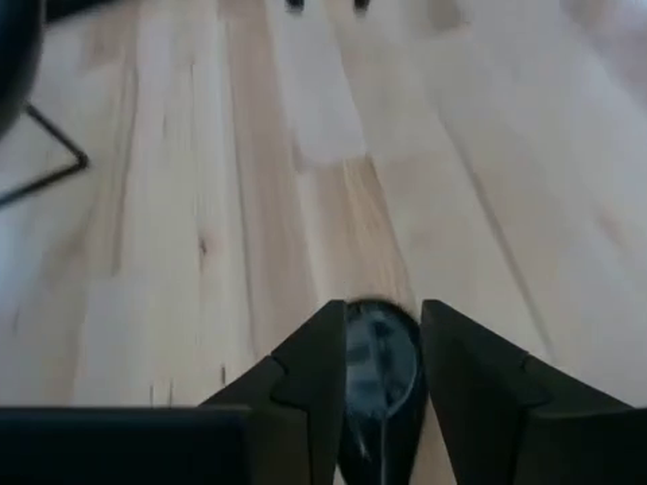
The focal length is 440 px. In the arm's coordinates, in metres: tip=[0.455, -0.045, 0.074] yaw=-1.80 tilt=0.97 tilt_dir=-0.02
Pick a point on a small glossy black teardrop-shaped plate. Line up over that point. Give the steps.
Small glossy black teardrop-shaped plate: pixel (387, 388)
Going straight down, the gripper lands at: (433, 400)
Error right in the image ≈ -0.017 m
Error up in the image ≈ 0.005 m
Image right, in the arm's axes = (cos(yaw), sin(yaw)) = (cos(-1.80), sin(-1.80)) = (-0.227, -0.974)
Image up, in the arm's axes = (-sin(yaw), cos(yaw)) = (0.974, -0.227)
Move = error right · image right + error up · image up = -0.017 · (-0.227, -0.974) + 0.005 · (0.974, -0.227) = (0.009, 0.015) m
Target = tip + move = (0.455, -0.045) + (0.009, 0.015) = (0.464, -0.030) m
Distance to move = √(0.009² + 0.015²) = 0.017 m
Already lined up (within 0.02 m)? 0.017 < 0.02, so yes
